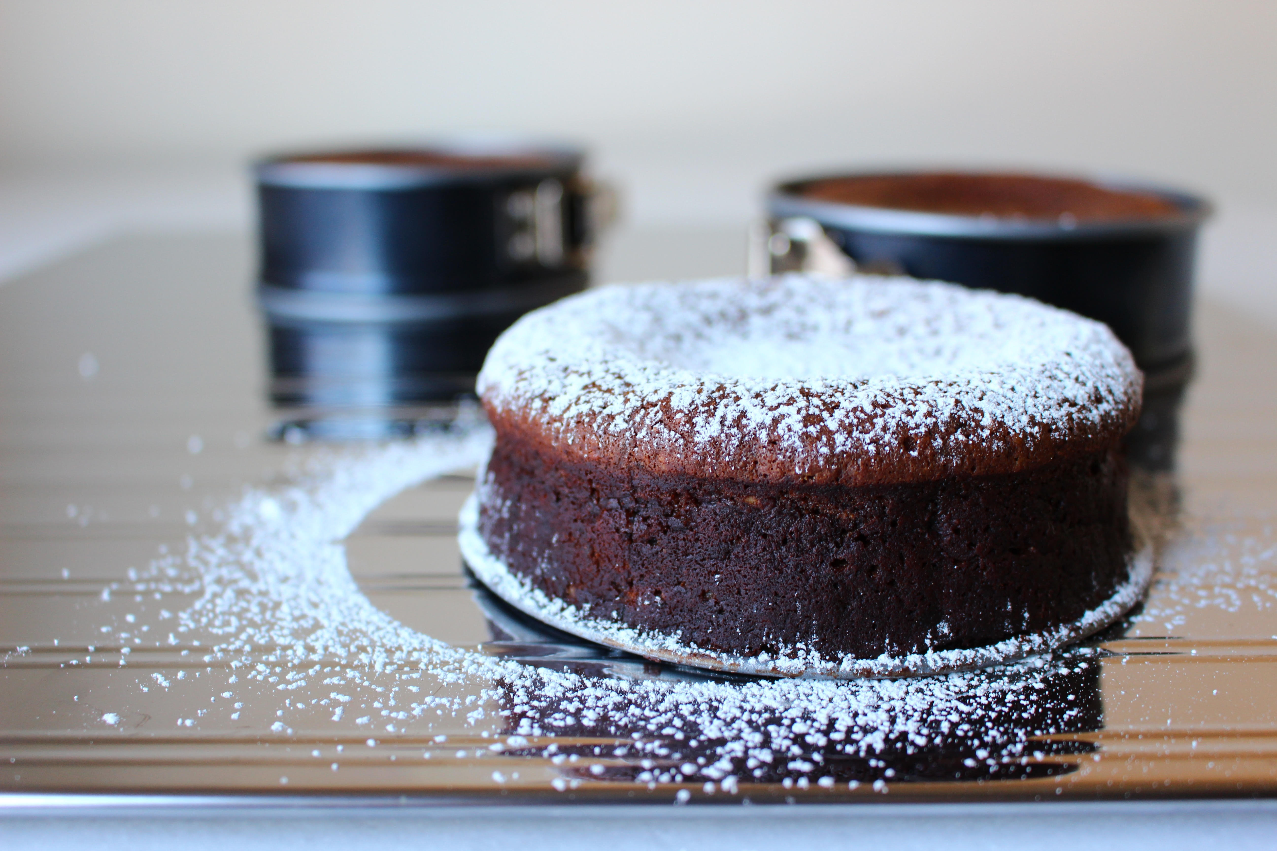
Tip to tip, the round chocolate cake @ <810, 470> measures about 12 centimetres.
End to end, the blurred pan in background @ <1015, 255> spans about 12 centimetres.
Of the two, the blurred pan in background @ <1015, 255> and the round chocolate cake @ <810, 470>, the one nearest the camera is the round chocolate cake.
